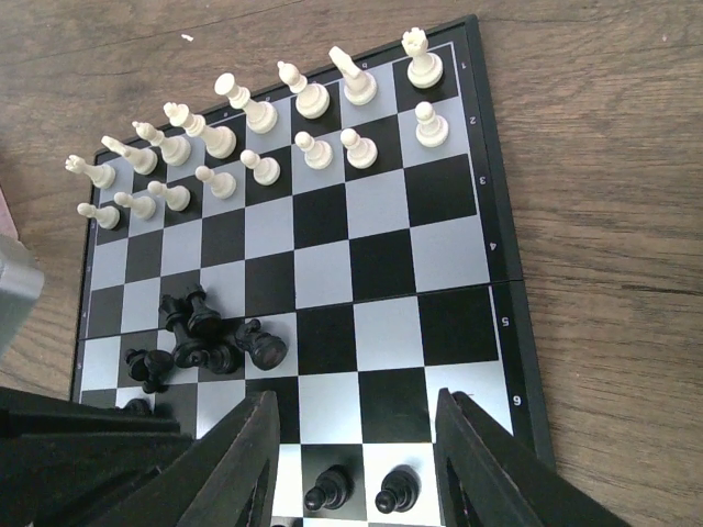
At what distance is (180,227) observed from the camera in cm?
26.4

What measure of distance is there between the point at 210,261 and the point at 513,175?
0.560 feet

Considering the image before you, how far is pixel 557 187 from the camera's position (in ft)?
0.649

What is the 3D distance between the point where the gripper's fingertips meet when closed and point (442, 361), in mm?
98

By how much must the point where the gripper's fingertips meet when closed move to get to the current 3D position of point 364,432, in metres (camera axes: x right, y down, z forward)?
(0.005, 0.041, 0.096)

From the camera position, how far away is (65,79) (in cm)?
39.0

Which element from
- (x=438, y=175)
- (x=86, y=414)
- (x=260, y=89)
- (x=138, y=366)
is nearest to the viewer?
(x=86, y=414)

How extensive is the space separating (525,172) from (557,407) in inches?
4.23

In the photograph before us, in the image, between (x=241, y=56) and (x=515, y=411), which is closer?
(x=515, y=411)

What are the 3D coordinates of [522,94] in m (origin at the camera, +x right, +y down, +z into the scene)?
(0.087, -0.085, 0.214)

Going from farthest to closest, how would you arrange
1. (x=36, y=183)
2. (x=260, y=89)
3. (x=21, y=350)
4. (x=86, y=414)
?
1. (x=36, y=183)
2. (x=21, y=350)
3. (x=260, y=89)
4. (x=86, y=414)

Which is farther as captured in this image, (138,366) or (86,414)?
(138,366)

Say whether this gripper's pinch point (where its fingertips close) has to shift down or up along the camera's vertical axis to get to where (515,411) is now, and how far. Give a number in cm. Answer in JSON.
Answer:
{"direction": "down", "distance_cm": 2.4}

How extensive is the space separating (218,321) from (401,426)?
0.109 meters

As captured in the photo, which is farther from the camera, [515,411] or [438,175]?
[438,175]

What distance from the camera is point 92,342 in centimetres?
27.4

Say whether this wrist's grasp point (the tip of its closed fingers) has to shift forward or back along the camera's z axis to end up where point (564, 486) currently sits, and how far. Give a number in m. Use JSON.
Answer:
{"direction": "back", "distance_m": 0.039}

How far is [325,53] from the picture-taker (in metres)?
0.272

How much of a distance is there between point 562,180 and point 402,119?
83mm

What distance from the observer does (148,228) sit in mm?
276

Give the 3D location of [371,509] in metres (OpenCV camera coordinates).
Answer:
(0.010, 0.106, 0.183)

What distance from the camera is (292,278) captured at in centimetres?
22.4

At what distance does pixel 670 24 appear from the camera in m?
0.194

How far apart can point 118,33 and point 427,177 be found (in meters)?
0.334

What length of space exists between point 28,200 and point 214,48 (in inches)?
8.44

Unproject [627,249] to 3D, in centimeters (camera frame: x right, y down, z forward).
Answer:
(11.8, -0.6, 18.1)

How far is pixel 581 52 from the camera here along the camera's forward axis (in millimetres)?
207
